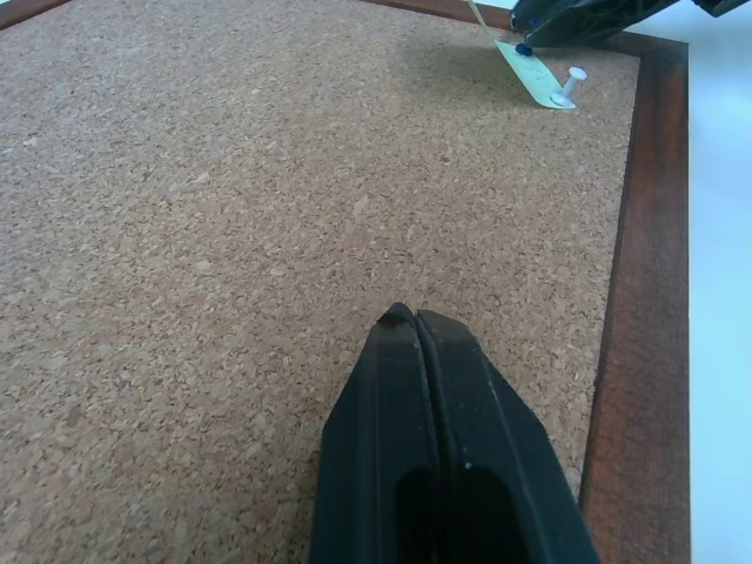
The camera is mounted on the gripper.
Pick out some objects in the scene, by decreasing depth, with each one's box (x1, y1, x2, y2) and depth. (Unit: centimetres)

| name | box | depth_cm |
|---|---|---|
| light green paper | [495, 40, 575, 109] | 18.0 |
| white push pin | [551, 67, 588, 108] | 17.0 |
| cork board | [0, 0, 638, 564] | 12.8 |

